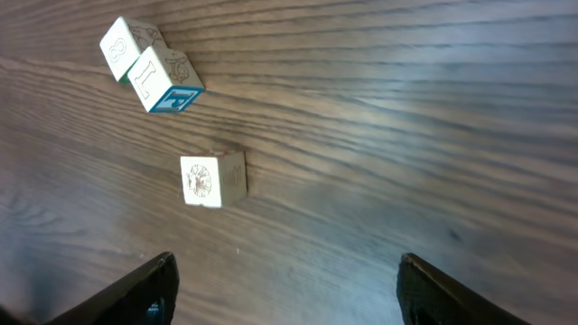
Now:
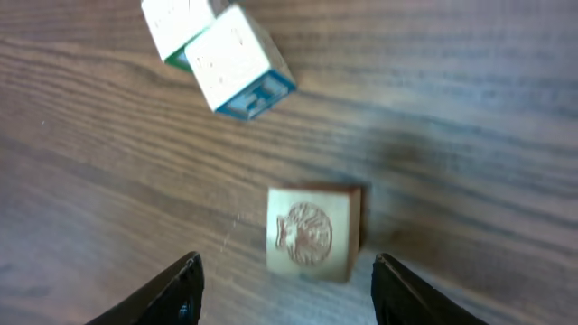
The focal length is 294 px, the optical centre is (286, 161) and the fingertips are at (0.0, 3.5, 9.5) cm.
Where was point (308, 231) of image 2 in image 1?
[200, 179]
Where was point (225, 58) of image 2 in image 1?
[148, 79]
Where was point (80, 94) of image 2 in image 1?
[81, 98]
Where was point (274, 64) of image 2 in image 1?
[176, 81]
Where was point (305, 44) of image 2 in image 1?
[205, 59]
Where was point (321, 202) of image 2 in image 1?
[204, 163]
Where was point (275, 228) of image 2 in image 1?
[186, 179]
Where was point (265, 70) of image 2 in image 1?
[169, 87]
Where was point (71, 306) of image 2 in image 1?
[102, 239]
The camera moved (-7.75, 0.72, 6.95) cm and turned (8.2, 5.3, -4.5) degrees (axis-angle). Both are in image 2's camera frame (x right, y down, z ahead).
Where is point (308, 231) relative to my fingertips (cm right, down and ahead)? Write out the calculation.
Match in image 1: (200, 179)
Lens distortion: small
Without the rotation = (200, 179) rotated by (-8.2, -5.3, 4.5) degrees = (165, 215)
Disparity in x = 165 − 308 = -143 px
Pixels from centre = 165 − 286 = -121 px
Depth = (focal length × move right − pixels from centre × move ahead) / disparity = (294 × (-7.75) − (-121) × 6.95) / (-143) = (-2278.5 − (-840.95)) / (-143) = -1437.55 / (-143) = 10.1 cm
Right of the camera = (x − centre x) × depth / focal length = (308 − 286) × 10.1 / 294 = 0.8 cm
Down from the camera = (y − centre y) × depth / focal length = (231 − 161) × 10.1 / 294 = 2.4 cm
Offset = (right, down, depth) − fingertips = (0.8, 2.4, 10.1) − (0.0, 3.5, 9.5) = (0.8, -1.1, 0.6) cm
Would closing now pinch that exact spot? maybe
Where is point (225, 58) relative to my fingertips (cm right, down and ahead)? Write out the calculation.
Match in image 1: (148, 79)
Lens distortion: small
Without the rotation = (148, 79) rotated by (-8.2, -5.3, 4.5) degrees = (124, 108)
Disparity in x = 124 − 225 = -101 px
Pixels from centre = 124 − 286 = -162 px
Depth = (focal length × move right − pixels from centre × move ahead) / disparity = (294 × (-7.75) − (-162) × 6.95) / (-101) = (-2278.5 − (-1125.9)) / (-101) = -1152.6 / (-101) = 11.4 cm
Right of the camera = (x − centre x) × depth / focal length = (225 − 286) × 11.4 / 294 = -2.4 cm
Down from the camera = (y − centre y) × depth / focal length = (58 − 161) × 11.4 / 294 = -4.0 cm
Offset = (right, down, depth) − fingertips = (-2.4, -4.0, 11.4) − (0.0, 3.5, 9.5) = (-2.4, -7.5, 1.9) cm
Would closing now pinch that exact spot? no
